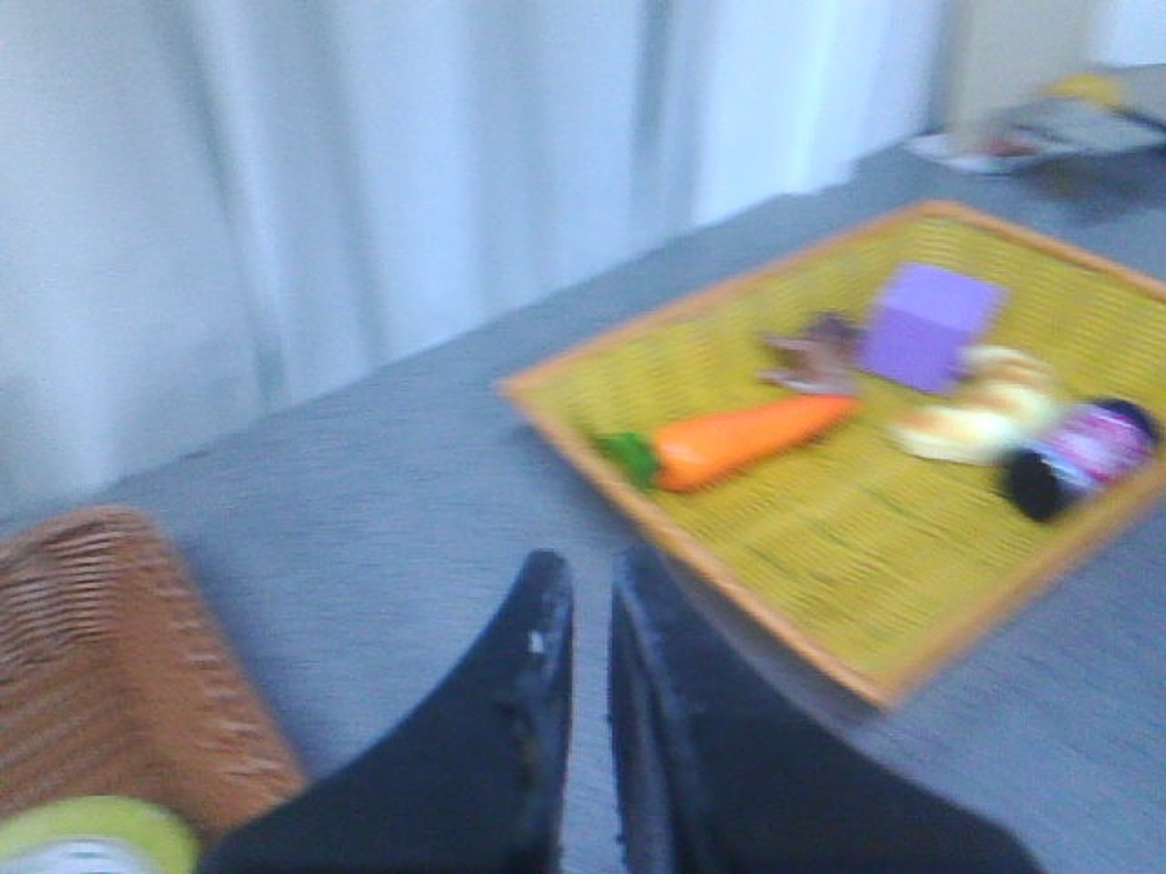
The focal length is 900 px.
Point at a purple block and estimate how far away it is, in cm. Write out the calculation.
Position in the image: (933, 310)
Edges: (899, 382), (953, 272)
Span in pixels = √((953 − 899)² + (382 − 272)²) = 123 px
Actual span ≈ 8.1 cm
Distance = focal length × actual span ÷ span in pixels = 900 × 8.1 ÷ 123 = 59.3 cm
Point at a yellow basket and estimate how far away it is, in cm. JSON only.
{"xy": [877, 556], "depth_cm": 49.2}
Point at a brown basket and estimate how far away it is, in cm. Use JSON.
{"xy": [128, 700], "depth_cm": 41.6}
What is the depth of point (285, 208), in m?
0.529
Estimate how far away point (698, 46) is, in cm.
69.5
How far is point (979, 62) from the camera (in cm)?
91.5
